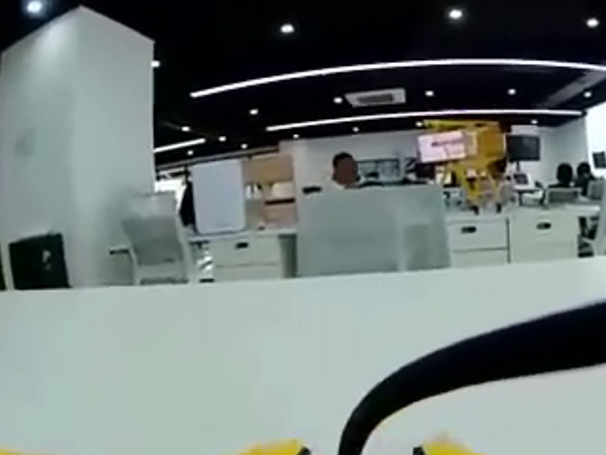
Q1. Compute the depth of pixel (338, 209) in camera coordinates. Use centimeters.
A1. 118.9

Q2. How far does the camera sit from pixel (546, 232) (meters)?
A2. 1.764

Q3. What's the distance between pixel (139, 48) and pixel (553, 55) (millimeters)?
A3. 4761

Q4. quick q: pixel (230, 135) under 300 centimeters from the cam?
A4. No

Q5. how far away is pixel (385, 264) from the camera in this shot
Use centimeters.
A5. 113.9

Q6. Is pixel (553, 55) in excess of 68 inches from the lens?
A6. Yes

